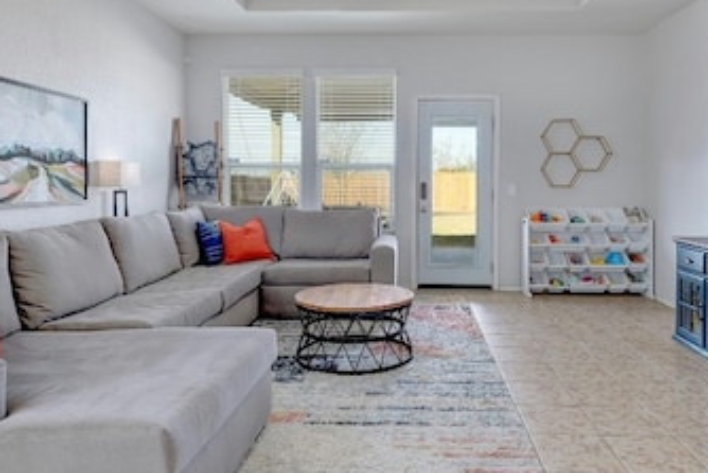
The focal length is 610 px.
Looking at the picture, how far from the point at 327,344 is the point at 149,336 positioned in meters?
1.69

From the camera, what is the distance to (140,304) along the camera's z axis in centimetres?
361

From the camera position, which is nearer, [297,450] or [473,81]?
[297,450]

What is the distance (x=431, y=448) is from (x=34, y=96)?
3199 millimetres

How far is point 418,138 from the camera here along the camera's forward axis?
20.9ft

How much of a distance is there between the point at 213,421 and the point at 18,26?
294 cm

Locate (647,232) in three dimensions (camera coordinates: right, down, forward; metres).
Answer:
(2.98, -0.05, 5.94)

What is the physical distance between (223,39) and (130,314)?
402 centimetres

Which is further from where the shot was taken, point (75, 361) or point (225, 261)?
point (225, 261)

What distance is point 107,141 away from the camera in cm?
491

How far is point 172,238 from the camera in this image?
16.5 feet

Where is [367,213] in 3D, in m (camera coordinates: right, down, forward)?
(0.15, -0.24, 5.70)

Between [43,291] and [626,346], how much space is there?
12.1 ft

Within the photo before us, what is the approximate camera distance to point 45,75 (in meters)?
4.05

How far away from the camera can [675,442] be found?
8.96 ft

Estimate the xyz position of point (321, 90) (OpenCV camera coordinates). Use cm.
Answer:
(-33, -158, 642)

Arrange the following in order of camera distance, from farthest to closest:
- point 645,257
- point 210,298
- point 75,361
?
1. point 645,257
2. point 210,298
3. point 75,361

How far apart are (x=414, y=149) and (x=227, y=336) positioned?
13.1 feet

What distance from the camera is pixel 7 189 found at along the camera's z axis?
12.3 feet

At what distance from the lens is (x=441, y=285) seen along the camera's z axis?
6.52 metres

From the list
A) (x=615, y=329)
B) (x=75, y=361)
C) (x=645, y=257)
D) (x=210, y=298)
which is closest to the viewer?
(x=75, y=361)

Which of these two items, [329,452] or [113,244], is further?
[113,244]

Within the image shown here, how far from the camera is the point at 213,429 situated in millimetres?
2137
